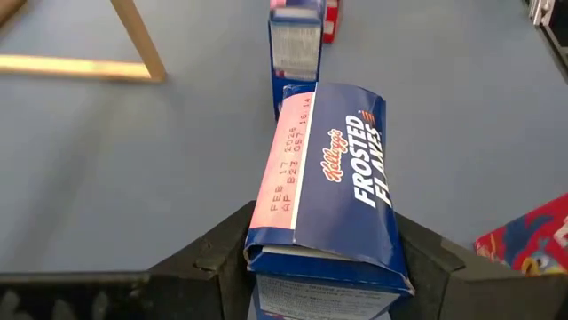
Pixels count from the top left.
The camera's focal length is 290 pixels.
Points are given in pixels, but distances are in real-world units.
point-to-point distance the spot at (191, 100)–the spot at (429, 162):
259mm.
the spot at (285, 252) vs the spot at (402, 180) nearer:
The spot at (285, 252).
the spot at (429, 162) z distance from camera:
279mm.
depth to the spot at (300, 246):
70mm.
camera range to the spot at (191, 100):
321mm.
